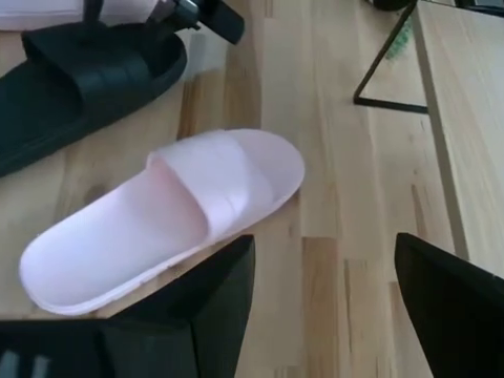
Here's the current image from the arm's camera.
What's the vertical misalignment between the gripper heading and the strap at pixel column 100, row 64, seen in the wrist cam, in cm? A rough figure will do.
5 cm up

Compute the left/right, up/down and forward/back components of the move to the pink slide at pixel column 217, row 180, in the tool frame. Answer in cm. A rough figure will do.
8 cm left, then 4 cm down, then 17 cm forward

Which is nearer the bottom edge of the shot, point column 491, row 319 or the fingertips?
point column 491, row 319

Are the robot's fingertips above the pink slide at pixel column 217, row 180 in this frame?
nope

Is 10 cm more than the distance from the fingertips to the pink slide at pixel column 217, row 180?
nope

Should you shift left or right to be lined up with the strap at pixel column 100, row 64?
left

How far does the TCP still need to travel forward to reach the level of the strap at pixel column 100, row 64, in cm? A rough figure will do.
22 cm

